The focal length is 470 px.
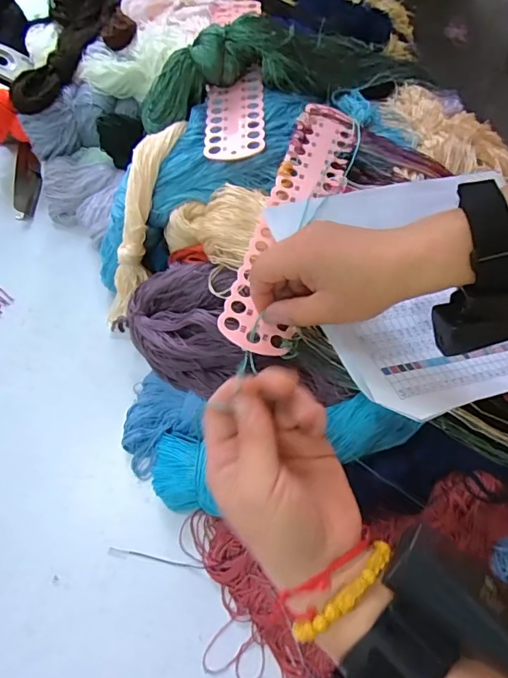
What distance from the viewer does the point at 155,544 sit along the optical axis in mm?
432

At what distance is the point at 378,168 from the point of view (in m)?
0.485

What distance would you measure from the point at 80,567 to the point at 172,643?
10.4 centimetres

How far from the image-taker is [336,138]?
0.477 meters

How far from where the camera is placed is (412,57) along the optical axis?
68.7cm

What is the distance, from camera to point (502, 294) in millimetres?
293

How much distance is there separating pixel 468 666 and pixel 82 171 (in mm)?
586

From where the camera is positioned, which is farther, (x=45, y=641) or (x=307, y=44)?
(x=307, y=44)

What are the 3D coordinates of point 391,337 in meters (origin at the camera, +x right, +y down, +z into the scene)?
(0.109, -0.001, 0.373)

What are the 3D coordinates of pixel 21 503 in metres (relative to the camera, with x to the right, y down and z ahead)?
(-0.218, 0.154, 0.441)

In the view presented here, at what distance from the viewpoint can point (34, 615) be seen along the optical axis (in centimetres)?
40.5

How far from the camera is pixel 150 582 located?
420 millimetres

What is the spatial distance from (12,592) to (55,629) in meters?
0.049

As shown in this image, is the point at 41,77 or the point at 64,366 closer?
the point at 64,366

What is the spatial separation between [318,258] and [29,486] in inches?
13.82

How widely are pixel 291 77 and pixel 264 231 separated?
0.212 metres

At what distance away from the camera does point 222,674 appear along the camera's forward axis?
392 millimetres

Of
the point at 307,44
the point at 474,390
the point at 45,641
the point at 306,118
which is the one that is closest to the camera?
the point at 474,390

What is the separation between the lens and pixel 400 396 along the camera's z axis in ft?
1.076

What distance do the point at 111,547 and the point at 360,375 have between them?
0.280m

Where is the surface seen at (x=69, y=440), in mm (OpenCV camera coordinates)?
(-185, 101, 473)

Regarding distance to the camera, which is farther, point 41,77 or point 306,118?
point 41,77

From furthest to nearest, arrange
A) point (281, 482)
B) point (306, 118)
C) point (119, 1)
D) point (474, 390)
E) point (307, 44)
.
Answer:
point (119, 1), point (307, 44), point (306, 118), point (474, 390), point (281, 482)
